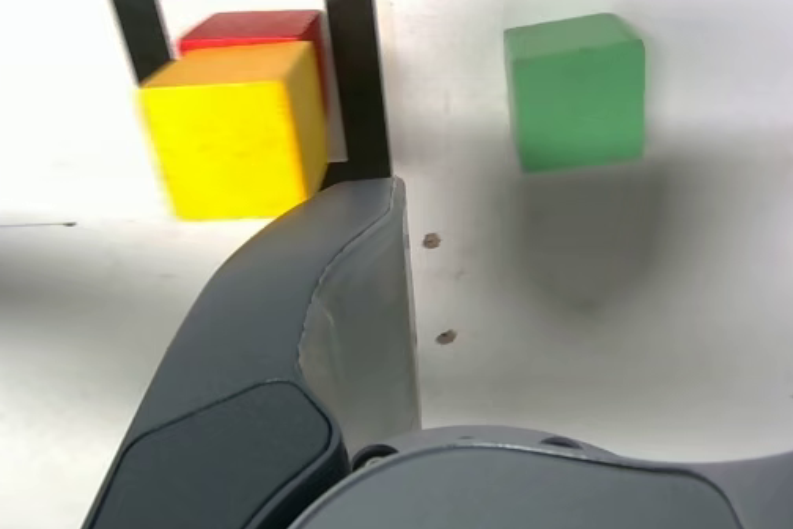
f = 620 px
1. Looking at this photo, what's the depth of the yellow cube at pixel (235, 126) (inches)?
6.4 inches or so.
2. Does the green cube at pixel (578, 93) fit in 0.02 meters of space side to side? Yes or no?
no
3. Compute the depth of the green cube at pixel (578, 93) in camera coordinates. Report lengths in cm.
19.5 centimeters.
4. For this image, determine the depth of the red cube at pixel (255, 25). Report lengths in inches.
Approximately 8.1 inches.
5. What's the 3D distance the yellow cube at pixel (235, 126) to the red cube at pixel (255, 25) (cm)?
Roughly 5.9 centimeters.
